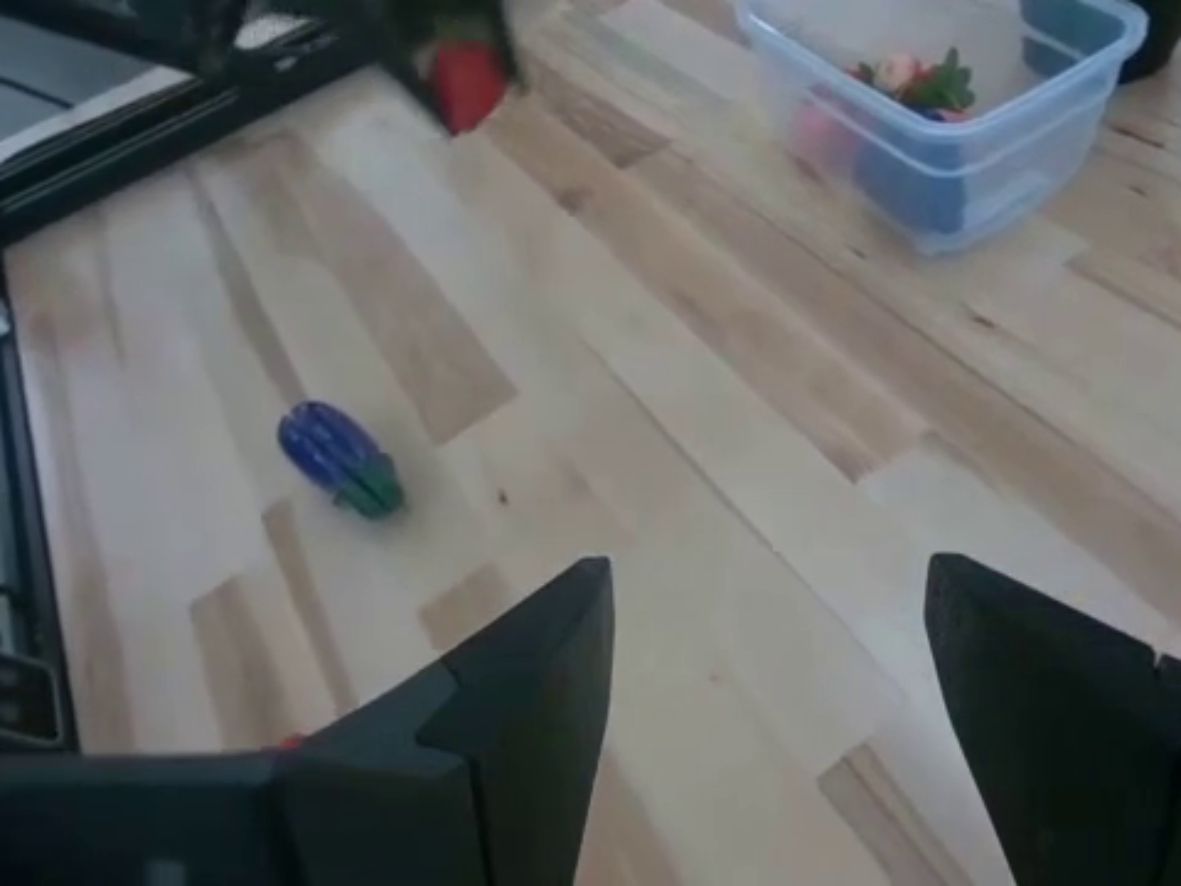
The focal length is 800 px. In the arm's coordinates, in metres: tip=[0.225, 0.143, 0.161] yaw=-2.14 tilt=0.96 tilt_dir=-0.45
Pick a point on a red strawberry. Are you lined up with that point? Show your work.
Red strawberry: at (466, 82)
Going straight down, the gripper lands at: (819, 818)
Gap right in the image ≈ -0.121 m
Gap up in the image ≈ 0.265 m
Image right, in the arm's axes = (cos(yaw), sin(yaw)) = (cos(-2.14), sin(-2.14)) = (-0.539, -0.842)
Image up, in the arm's axes = (-sin(yaw), cos(yaw)) = (0.842, -0.539)
Move = gap right × image right + gap up × image up = -0.121 × (-0.539, -0.842) + 0.265 × (0.842, -0.539) = (0.288, -0.041) m
Goal = tip + move = (0.225, 0.143) + (0.288, -0.041) = (0.513, 0.102) m
Distance to move = √(0.288² + (-0.041)²) = 0.291 m
Lined up (within 0.02 m)? 0.291 ≥ 0.02, so no
